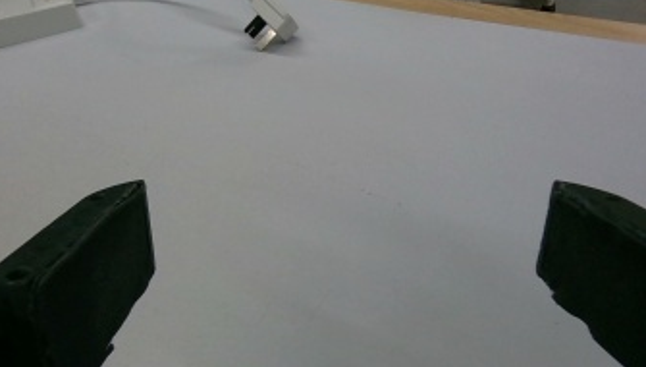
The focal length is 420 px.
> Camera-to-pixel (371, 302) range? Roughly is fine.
Looks like 17 centimetres.
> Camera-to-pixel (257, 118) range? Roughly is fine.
Looks like 27 centimetres.
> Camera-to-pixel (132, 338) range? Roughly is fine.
Looks like 16 centimetres.
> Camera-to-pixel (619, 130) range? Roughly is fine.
Looks like 25 centimetres.
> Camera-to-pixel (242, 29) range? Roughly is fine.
Looks like 37 centimetres.
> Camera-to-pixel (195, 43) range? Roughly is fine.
Looks like 35 centimetres.
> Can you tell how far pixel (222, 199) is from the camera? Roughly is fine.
22 centimetres or so.
